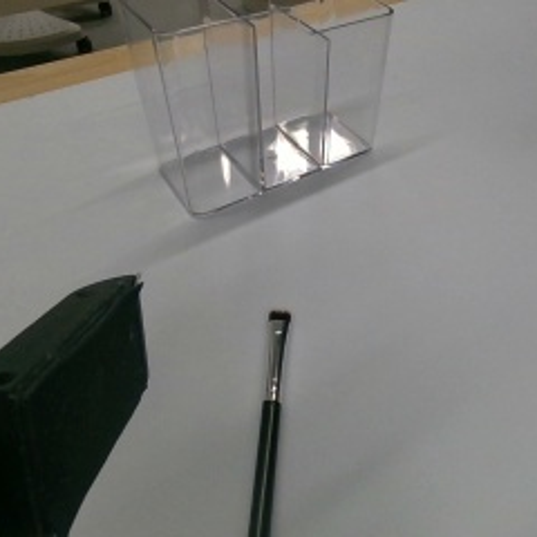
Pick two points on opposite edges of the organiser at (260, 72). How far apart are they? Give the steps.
Actual size ≈ 13.1 cm
Opposite edges: (146, 107), (377, 107)
Apparent size = 377 − 146 = 231 px
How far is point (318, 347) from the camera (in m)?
0.215
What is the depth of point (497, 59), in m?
0.407
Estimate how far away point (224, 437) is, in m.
0.187
